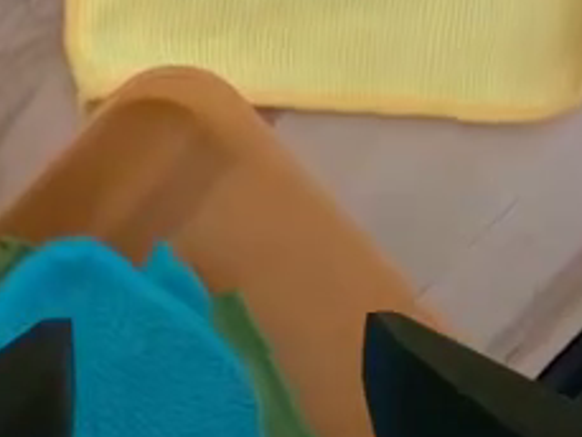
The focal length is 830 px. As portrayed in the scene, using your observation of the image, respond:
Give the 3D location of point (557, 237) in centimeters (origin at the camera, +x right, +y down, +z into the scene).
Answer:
(8.5, 0.6, 28.8)

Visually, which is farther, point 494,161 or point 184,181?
point 494,161

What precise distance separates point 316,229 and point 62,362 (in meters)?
0.176

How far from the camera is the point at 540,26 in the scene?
26.9 cm

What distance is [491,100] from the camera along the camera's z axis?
26.8 centimetres

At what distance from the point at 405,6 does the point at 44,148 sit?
116mm

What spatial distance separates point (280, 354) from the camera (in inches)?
10.47

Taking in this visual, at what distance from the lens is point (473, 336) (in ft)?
0.941

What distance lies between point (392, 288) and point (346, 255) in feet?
0.059

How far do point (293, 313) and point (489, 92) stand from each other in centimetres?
9.1

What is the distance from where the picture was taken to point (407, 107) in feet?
0.858

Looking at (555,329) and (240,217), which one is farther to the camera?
(555,329)

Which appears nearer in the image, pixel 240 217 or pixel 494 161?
pixel 240 217

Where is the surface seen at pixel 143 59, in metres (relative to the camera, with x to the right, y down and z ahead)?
(-0.043, -0.046, 0.234)

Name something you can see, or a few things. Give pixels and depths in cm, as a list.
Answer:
- orange tray (194, 161): 24.7 cm

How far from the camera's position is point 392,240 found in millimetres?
272

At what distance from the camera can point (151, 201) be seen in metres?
0.246

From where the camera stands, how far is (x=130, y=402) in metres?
0.183
